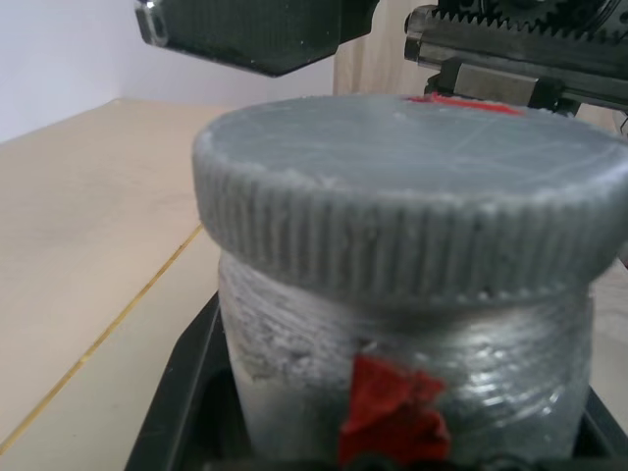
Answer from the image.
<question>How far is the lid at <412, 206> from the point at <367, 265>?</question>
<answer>0.4 inches.</answer>
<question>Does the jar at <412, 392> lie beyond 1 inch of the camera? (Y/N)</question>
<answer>Y.</answer>
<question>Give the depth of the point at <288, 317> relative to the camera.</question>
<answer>2.5 inches.</answer>
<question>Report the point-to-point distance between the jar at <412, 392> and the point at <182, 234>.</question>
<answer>12.8 inches.</answer>
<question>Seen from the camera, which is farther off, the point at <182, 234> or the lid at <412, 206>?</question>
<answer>The point at <182, 234>.</answer>
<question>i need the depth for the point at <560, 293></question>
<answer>2.4 inches.</answer>
